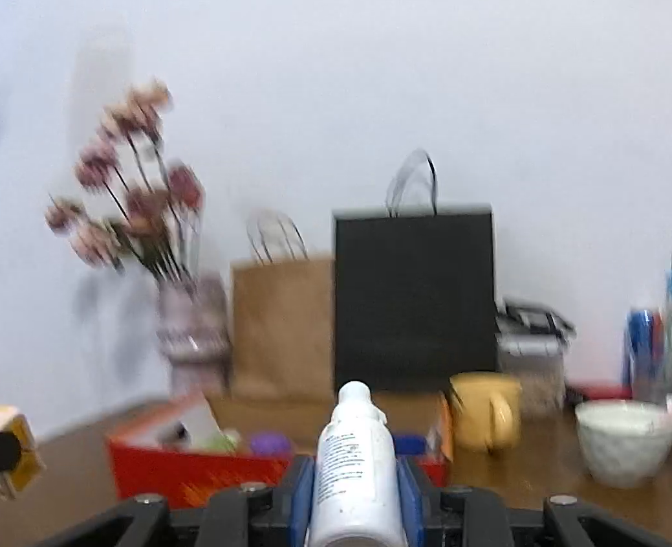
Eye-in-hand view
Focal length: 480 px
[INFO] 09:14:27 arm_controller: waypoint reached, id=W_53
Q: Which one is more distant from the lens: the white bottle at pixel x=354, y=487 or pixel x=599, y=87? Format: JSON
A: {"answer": "pixel x=599, y=87"}
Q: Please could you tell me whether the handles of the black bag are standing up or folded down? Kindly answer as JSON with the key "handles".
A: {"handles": "standing up"}
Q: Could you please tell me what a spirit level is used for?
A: A spirit level is used to check whether a surface is perfectly horizontal or vertical.
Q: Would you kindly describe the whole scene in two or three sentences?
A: A gripper is in the foreground, with a white bottle between its jaws. Behind it, a brown table holds a red box, a vase of flowers, two paper bags, a yellow mug and a pale bowl. The wall behind them is plain and pale.
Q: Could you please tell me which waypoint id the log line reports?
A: Waypoint id W_53.
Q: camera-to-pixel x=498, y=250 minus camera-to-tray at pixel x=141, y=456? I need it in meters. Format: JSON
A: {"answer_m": 0.393}
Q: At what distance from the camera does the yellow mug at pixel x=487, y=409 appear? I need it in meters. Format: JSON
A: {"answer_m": 0.560}
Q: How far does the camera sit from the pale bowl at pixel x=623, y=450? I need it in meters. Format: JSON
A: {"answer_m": 0.395}
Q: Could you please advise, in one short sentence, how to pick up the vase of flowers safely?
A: Please grip the vase gently around its body and keep it upright, taking care not to knock the flowers.
